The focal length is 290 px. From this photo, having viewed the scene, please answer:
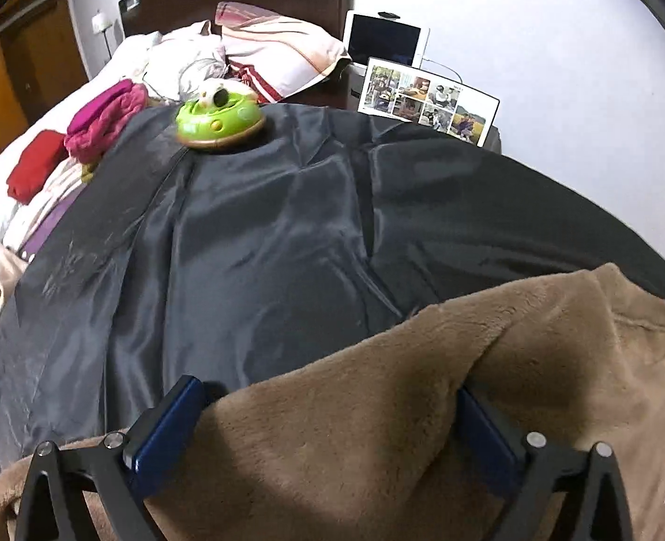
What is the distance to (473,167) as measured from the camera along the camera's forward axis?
199 millimetres

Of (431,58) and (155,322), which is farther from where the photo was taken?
(431,58)

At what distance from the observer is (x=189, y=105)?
18.2 cm

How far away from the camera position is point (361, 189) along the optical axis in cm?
17.2

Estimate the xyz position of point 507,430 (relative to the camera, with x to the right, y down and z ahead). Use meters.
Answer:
(0.054, 0.047, 0.066)

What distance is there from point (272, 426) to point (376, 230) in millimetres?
111

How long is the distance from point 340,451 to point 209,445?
0.048 meters

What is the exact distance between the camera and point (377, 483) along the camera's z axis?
7.4 centimetres

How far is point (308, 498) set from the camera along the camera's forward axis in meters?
0.074

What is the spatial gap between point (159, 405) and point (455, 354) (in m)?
0.108

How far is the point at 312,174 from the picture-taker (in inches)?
7.02

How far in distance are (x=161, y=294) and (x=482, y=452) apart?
156 mm

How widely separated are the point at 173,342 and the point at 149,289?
0.035 m

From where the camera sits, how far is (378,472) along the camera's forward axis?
0.249 feet

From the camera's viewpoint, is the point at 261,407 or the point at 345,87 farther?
the point at 345,87

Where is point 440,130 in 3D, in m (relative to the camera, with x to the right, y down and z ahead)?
(0.229, -0.301, 0.532)

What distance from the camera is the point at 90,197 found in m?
0.175

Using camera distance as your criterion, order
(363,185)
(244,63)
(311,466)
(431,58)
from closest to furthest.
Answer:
(311,466) → (363,185) → (431,58) → (244,63)

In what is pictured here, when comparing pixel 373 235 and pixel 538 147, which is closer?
pixel 373 235

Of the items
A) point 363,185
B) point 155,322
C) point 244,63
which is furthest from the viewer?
point 244,63

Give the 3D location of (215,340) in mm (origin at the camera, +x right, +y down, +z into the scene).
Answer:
(-52, 30, 118)

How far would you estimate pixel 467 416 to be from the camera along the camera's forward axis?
3.33 inches

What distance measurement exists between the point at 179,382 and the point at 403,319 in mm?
101
